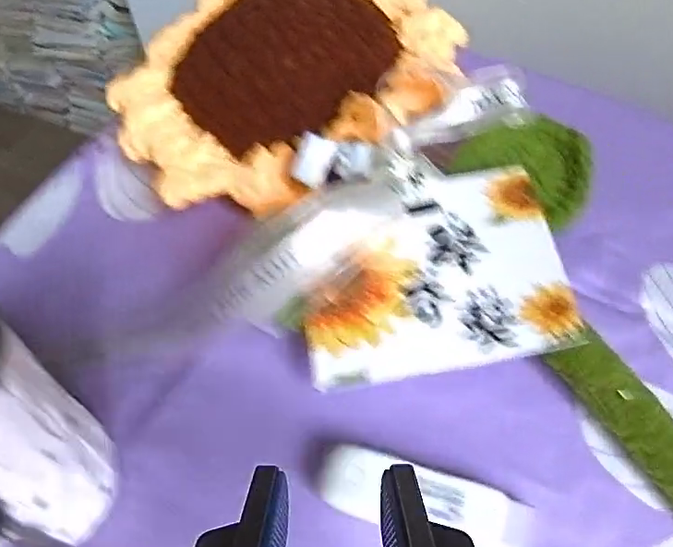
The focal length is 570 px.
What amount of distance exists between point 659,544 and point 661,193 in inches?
7.77

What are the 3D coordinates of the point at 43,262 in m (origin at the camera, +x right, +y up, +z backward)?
(-0.171, 0.010, -0.304)

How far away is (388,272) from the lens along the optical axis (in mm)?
236

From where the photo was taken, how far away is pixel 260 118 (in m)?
0.278

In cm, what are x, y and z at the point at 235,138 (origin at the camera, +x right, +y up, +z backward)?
(-5.1, 7.0, -28.4)

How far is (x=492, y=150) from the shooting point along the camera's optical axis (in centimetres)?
26.8

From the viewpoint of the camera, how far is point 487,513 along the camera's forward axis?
18.5 cm

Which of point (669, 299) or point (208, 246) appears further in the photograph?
point (208, 246)

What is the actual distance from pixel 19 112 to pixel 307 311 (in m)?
1.537

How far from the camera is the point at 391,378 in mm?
238

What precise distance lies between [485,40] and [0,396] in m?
0.588

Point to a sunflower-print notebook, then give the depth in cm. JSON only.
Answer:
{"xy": [416, 276], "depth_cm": 23.4}

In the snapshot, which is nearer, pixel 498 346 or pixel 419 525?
pixel 419 525

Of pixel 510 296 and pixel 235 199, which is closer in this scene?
pixel 510 296

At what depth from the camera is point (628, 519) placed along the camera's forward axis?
0.189m

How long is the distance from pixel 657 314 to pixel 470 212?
0.346 feet

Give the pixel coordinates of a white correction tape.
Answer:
(435, 503)

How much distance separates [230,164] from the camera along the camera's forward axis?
0.933ft

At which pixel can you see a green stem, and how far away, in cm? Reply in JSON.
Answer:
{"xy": [647, 424], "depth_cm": 19.1}

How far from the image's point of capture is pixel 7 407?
155mm
